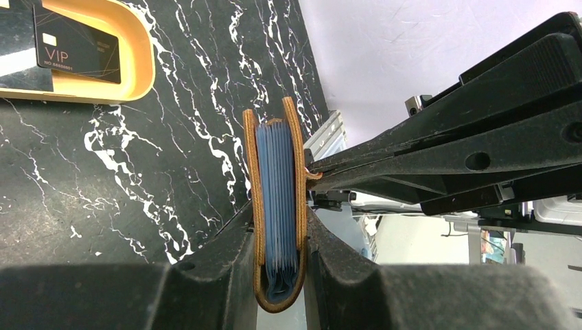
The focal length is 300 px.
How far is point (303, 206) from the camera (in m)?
0.11
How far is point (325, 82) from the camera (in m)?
0.75
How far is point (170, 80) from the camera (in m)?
0.40
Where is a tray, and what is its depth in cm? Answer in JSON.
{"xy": [116, 18], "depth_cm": 32.2}
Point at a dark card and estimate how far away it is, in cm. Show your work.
Pixel: (77, 49)
Opposite edges: (36, 35), (119, 53)
Span in pixels = sqrt((119 - 36)^2 + (53 - 35)^2) = 85 px
Physical span ≈ 8.0 cm
Distance = focal length * physical span / span in pixels = 300 * 8.0 / 85 = 28.2 cm
